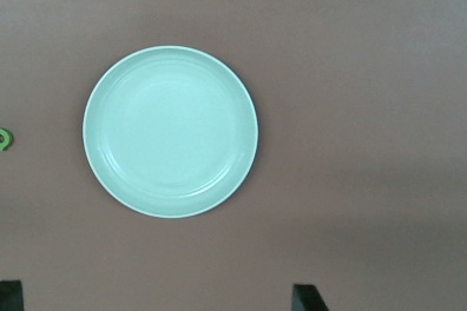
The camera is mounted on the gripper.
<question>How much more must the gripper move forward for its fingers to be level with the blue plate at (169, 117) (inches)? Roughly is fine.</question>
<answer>15 in</answer>
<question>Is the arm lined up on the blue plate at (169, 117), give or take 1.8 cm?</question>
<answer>no</answer>
